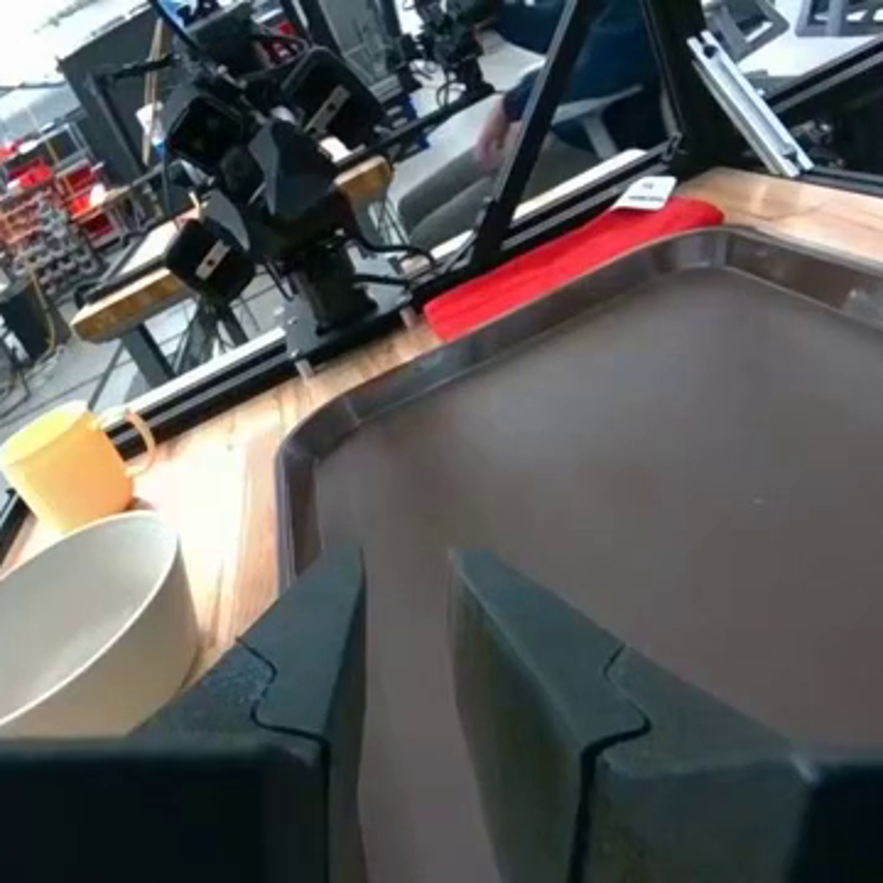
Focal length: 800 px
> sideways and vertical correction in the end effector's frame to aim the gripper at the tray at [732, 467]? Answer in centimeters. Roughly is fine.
Shift 17 centimeters right and 8 centimeters down.
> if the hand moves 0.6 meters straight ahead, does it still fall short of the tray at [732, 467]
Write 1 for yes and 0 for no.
0
